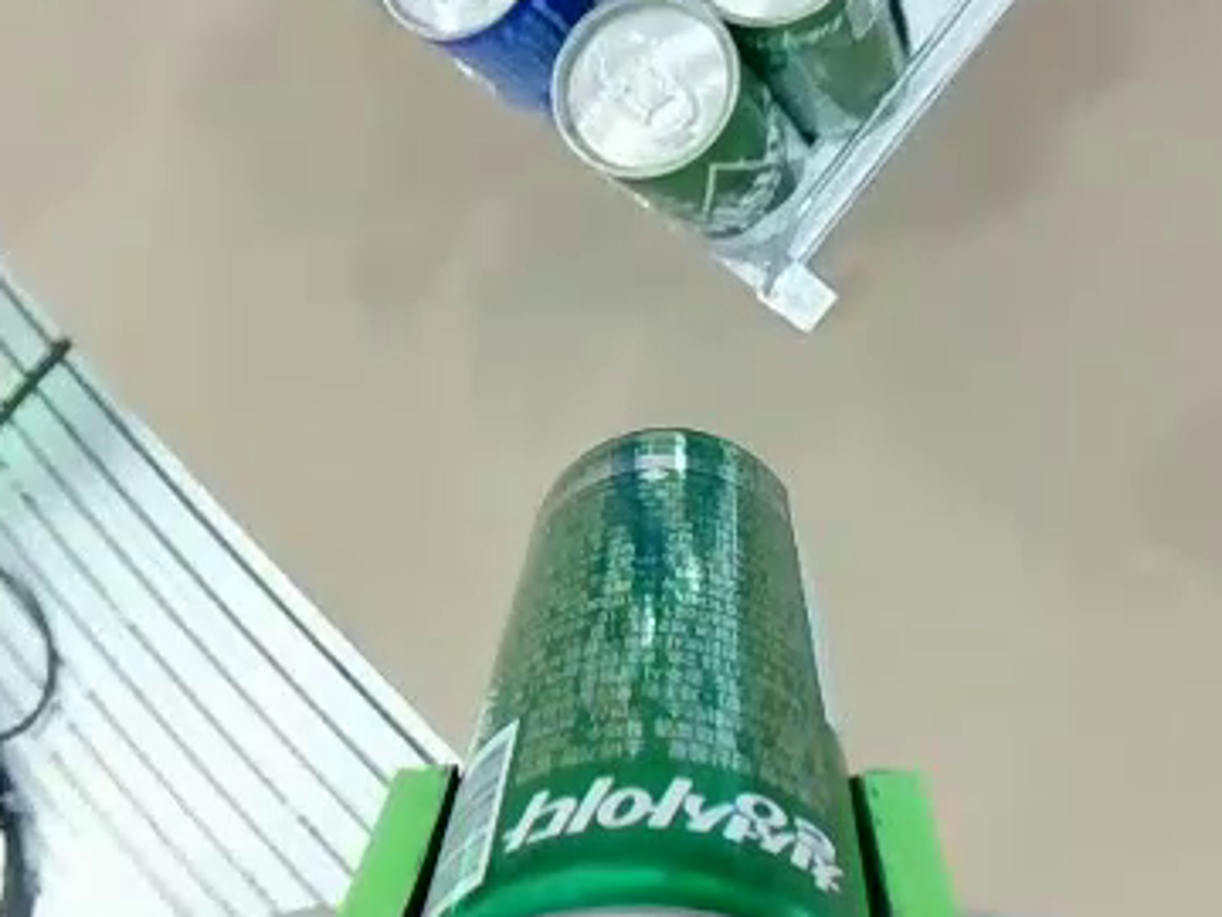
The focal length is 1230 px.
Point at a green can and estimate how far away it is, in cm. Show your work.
Pixel: (660, 106)
Endpoints: (617, 178), (739, 56)
Apparent size = √((739 − 617)² + (178 − 56)²) = 173 px
Physical size ≈ 4.6 cm
Distance from the camera = focal length × physical size ÷ apparent size = 1230 × 4.6 ÷ 173 = 32.7 cm
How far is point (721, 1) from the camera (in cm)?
31.0
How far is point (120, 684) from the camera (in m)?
0.714
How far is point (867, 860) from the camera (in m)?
0.130
